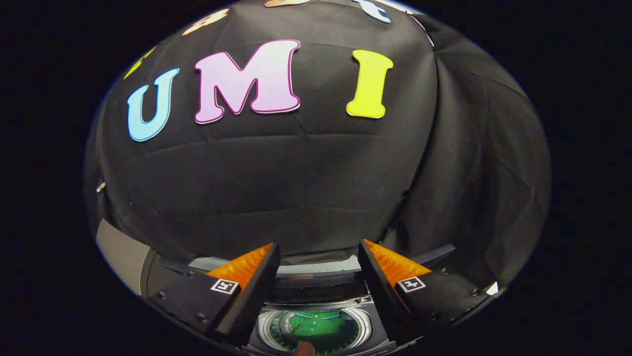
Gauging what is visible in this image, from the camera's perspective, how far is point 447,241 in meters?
0.500

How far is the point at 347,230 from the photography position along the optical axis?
761 millimetres

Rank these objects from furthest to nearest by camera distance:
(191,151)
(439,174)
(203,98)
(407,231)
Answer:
1. (407,231)
2. (439,174)
3. (191,151)
4. (203,98)

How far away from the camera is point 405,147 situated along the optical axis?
1.870 feet

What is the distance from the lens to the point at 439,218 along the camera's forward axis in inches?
21.59

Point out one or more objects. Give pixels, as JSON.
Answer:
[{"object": "washing machine", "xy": [316, 296]}]

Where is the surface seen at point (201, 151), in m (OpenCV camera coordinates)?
(-0.414, -0.136, 0.450)

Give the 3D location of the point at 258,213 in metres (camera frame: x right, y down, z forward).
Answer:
(-0.246, 0.134, 0.620)

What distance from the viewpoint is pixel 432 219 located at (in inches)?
22.95

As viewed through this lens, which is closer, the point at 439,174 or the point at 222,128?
the point at 222,128

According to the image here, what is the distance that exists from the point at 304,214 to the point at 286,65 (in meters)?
0.638

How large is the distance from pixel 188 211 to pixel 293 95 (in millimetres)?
706

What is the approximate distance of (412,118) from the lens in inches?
19.82

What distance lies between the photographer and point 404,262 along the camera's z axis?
99mm

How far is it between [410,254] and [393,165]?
0.562 m

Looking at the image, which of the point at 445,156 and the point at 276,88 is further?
the point at 445,156

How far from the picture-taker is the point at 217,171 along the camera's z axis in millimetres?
502

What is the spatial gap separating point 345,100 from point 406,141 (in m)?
0.303
